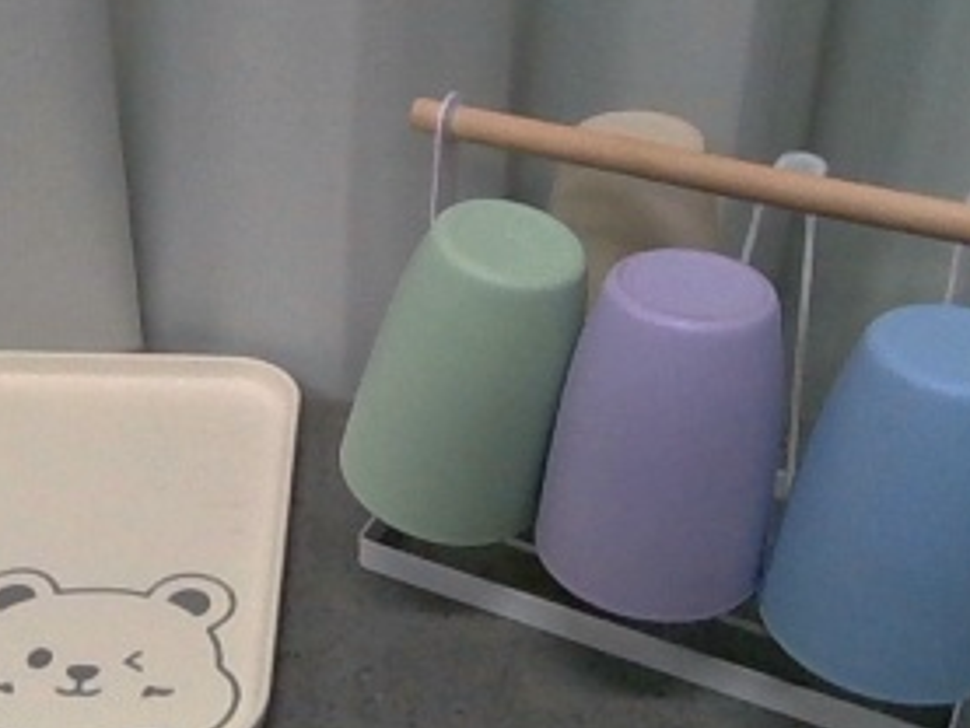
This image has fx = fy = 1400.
Q: Poking the cup rack @ (723,656) so it moves away from the image's vertical centre line: right or left side?
A: left
Q: Moving sideways, through which edge could the cup rack @ (723,656) leave the frame only after the longer trip: right or left?
A: left
